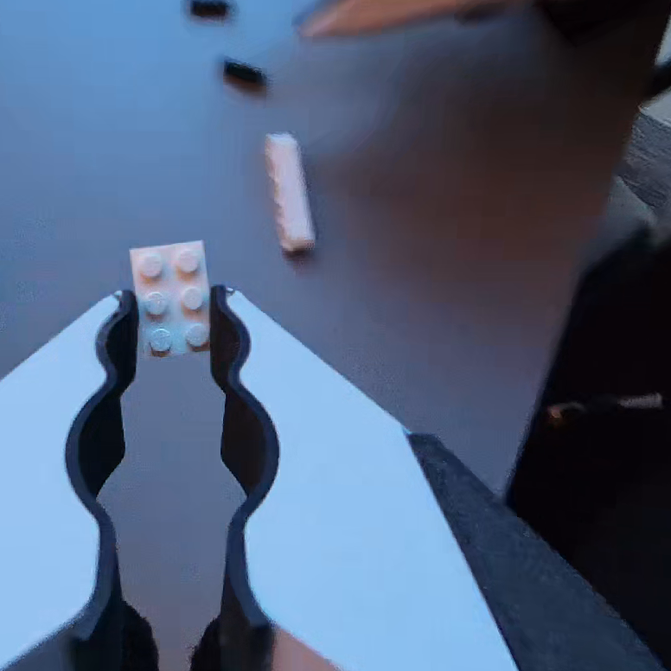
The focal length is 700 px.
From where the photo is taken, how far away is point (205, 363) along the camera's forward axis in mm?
227

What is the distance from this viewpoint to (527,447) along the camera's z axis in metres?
0.30

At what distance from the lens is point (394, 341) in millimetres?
253

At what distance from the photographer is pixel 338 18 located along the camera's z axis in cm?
20.9

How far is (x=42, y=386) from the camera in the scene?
9.7 centimetres

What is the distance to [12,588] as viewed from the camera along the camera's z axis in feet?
0.22
